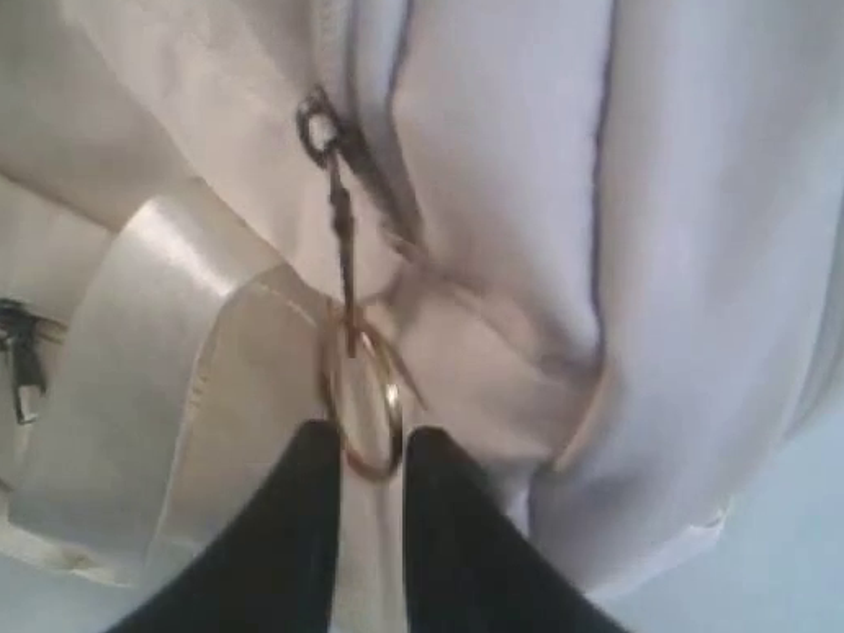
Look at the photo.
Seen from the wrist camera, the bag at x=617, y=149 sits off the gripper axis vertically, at 3.9 centimetres up.
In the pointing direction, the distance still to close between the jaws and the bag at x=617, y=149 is 5.2 centimetres.
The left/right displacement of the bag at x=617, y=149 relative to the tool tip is 4.8 centimetres right.
